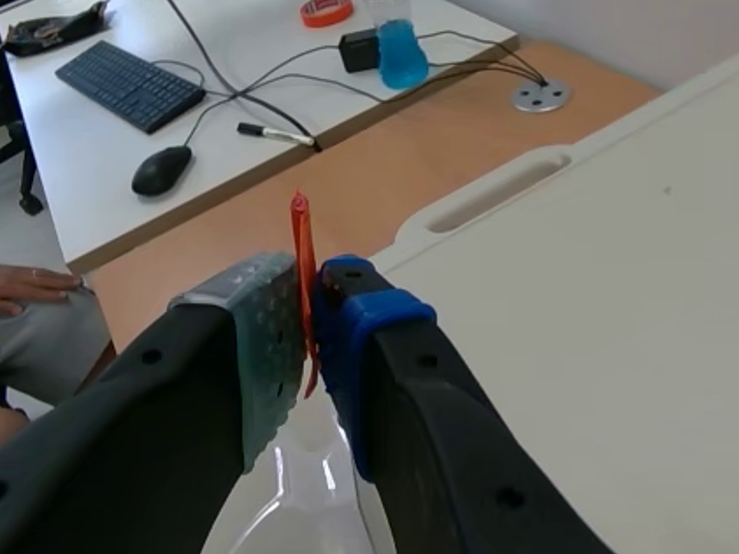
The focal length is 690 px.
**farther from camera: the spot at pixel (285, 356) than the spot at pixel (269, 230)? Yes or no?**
No

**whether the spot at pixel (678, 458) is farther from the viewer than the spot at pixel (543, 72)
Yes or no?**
No

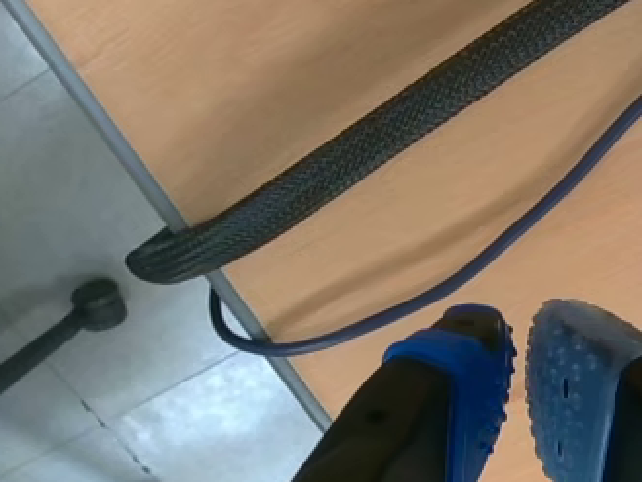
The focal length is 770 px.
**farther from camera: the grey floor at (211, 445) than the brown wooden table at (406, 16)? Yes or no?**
Yes

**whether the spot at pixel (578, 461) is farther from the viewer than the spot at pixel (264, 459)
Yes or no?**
No

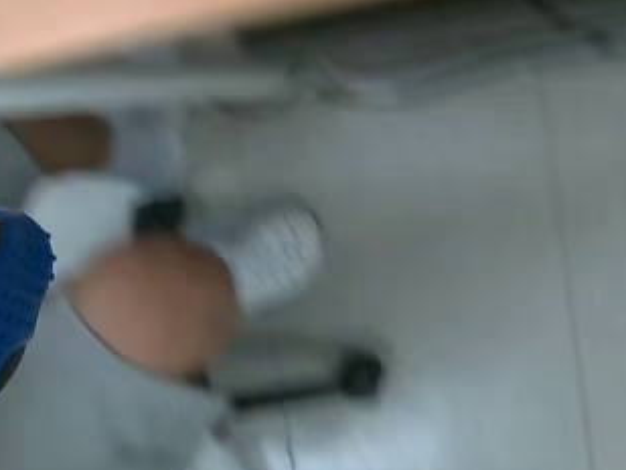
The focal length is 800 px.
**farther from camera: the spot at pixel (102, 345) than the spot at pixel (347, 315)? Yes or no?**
No

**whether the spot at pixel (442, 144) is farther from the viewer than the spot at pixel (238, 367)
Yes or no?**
No

